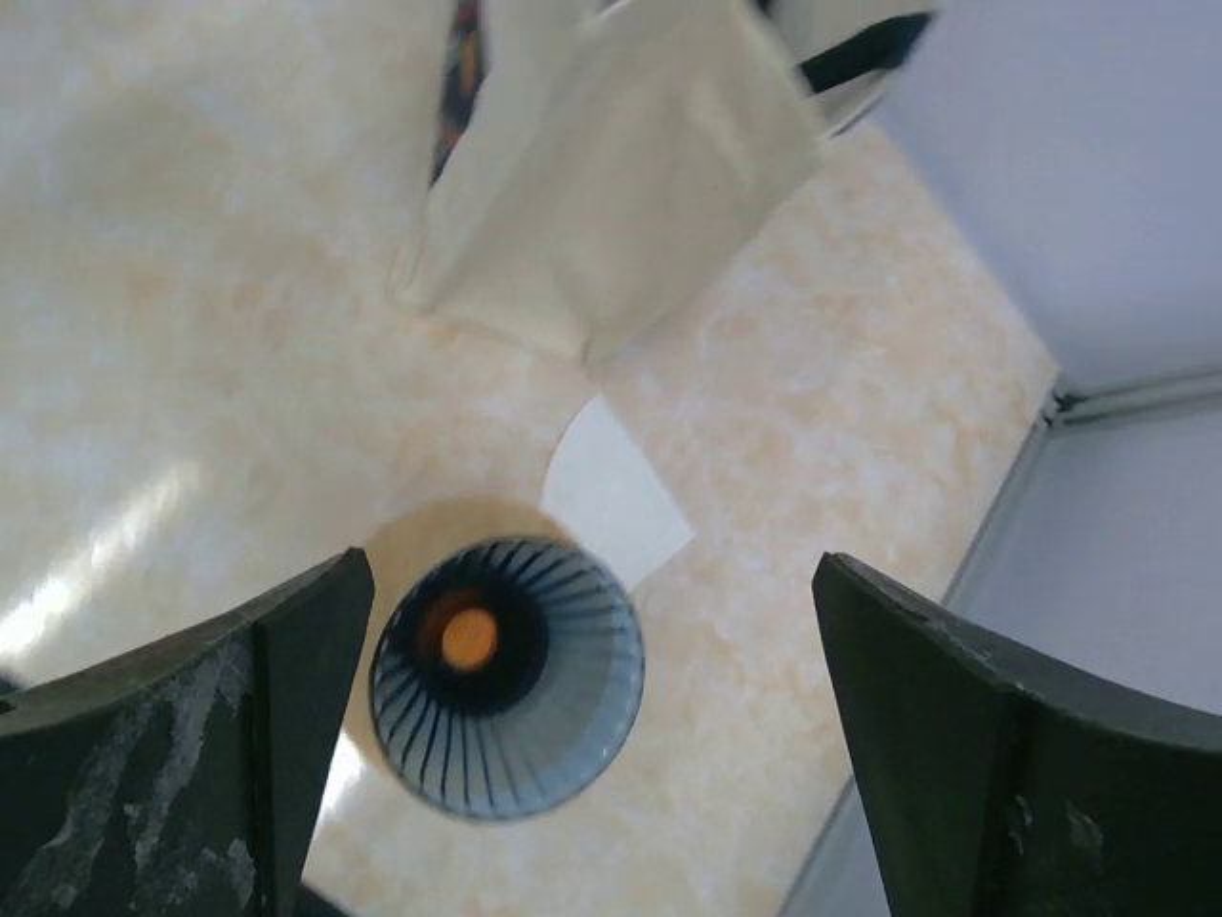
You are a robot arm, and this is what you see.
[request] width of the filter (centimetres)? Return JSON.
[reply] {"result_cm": 9.2}
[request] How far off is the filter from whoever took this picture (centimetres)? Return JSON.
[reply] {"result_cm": 31.4}
